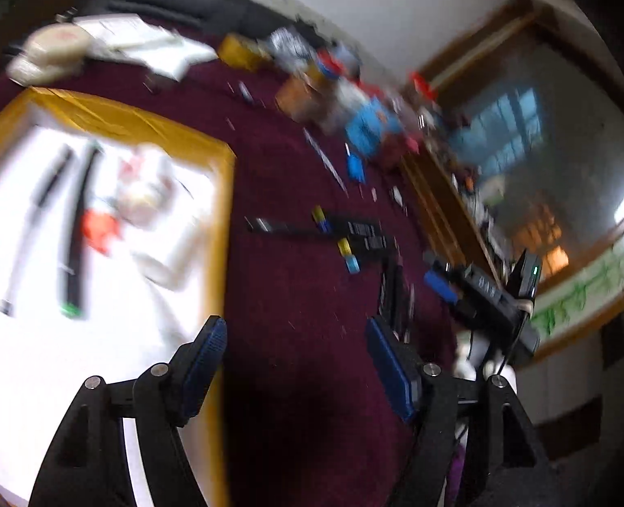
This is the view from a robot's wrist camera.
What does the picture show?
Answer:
A gripper is held over a dark maroon cloth with pens and small items scattered on it, beside a white tray with a yellow rim, with clutter and a wood-framed mirror behind.
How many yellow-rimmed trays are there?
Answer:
Just one.
Please give distance of the orange cap at 101,231 from the yellow-rimmed tray at 221,239. Measure in cm. Number only.
Answer:
8.5
Could you figure out which of the point at 416,79 and the orange cap at 101,231 is farther away?
Answer:
point at 416,79
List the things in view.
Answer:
A white tray with a yellow rim, pens, white bottles, a dark maroon cloth, assorted clutter, a wood-framed mirror and black gripper fingers.
